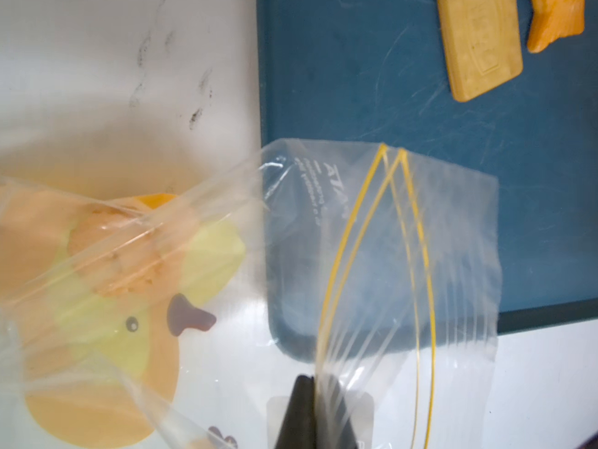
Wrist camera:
Distance, the square cookie near x=478, y=23 to the point at x=191, y=161? Report lengths in centimetres.

14.5cm.

Distance, the point at x=126, y=126 to the point at x=117, y=146? Report lengths in centimetres.

1.0cm.

Distance, the point at x=30, y=228 to the point at x=540, y=379? Report lengths in centimetres.

37.7cm.

Distance, the point at x=464, y=102 to the point at x=406, y=44? Report lengths in centimetres.

4.0cm.

Could you estimate how far the square cookie near x=478, y=23 is from the camera? Report lengths in centimetres.

13.3cm.

What's the camera depth reading for the point at x=126, y=126? Report lengths in centimetres.

13.7cm.

